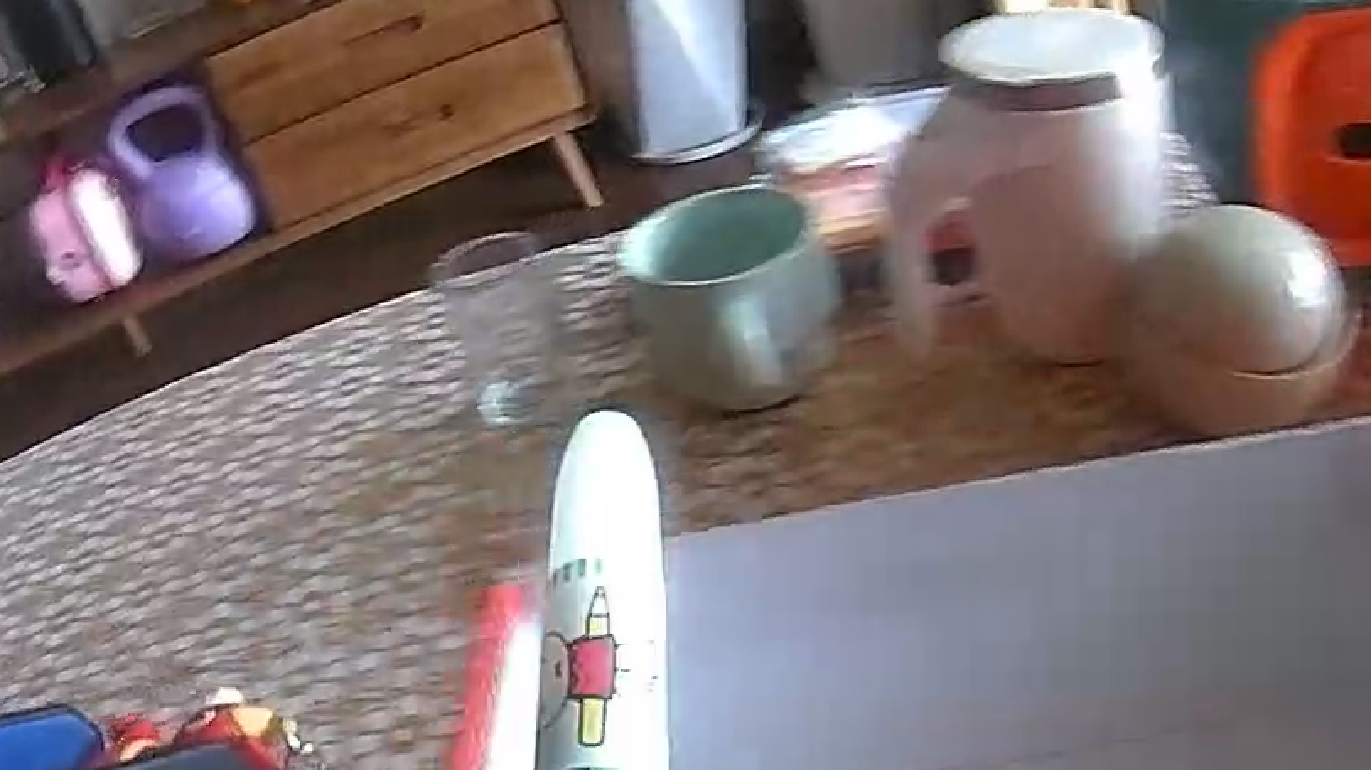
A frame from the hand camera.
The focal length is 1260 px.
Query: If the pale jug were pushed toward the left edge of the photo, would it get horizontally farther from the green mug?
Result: No
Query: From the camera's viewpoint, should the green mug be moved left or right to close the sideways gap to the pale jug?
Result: Right
